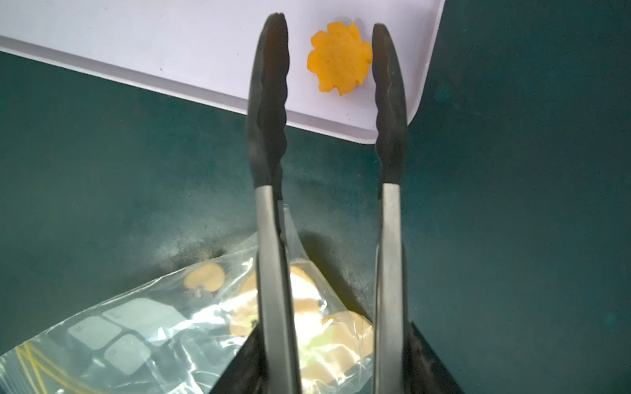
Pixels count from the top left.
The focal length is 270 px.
Operator: How far from the camera would you say point [328, 288] is? (in mm)
Robot: ~201 millimeters
Operator: Is point [385, 199] nearer to the point the photo was taken from than point [76, 178]?
Robot: yes
Operator: i need the depth for point [278, 1]
(in mm)
Robot: ~190 millimeters
Operator: Measure the straight-line distance from point [76, 178] to point [385, 199]. (in mm)
Robot: ~252 millimeters
